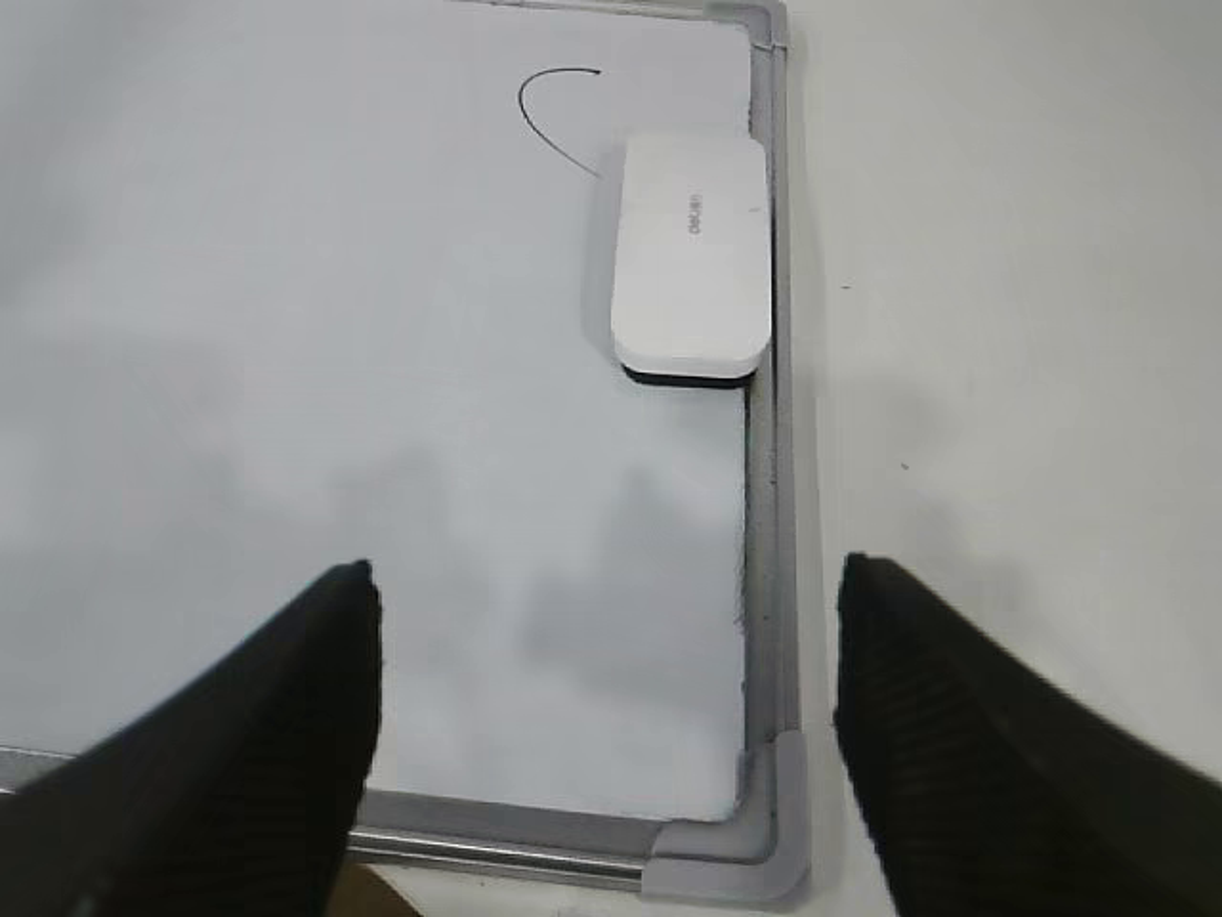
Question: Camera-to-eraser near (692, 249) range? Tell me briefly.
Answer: Approximately 37.3 centimetres.

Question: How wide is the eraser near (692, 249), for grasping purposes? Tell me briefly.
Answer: Close to 6.0 centimetres.

